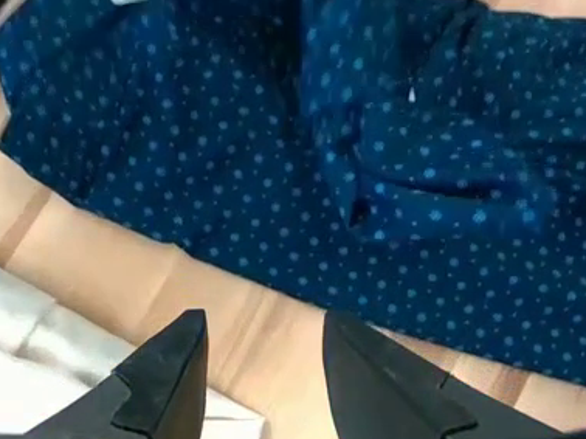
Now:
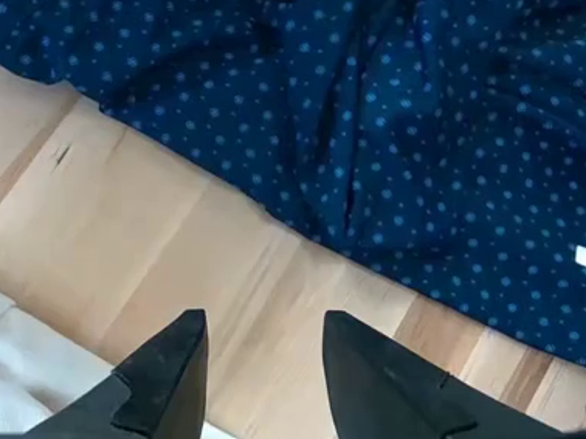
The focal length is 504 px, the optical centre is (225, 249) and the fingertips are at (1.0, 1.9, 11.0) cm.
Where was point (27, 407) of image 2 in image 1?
[74, 388]
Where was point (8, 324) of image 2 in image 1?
[54, 319]
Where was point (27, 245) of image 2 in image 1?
[64, 250]
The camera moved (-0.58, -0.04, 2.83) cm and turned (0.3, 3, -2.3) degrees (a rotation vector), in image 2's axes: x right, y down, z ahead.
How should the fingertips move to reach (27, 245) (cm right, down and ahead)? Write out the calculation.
Same point in image 1: (64, 250)
Lens distortion: small
With the camera's turn undone = (64, 250) rotated by (-0.3, -3, 2.3) degrees = (34, 246)
Parallax in x = 34 - 27 = 7 px, too small to triangulate
Depth by eye ≈ 27.1 cm
Right of the camera = (x - centre x) · depth / focal length = (27 - 225) · 27.1 / 504 = -10.6 cm
Down from the camera = (y - centre y) · depth / focal length = (245 - 249) · 27.1 / 504 = -0.2 cm
Offset = (right, down, depth) - fingertips = (-10.6, -0.2, 27.1) - (1.0, 1.9, 11.0) = (-11.6, -2.1, 16.1) cm
Between the fingers? no
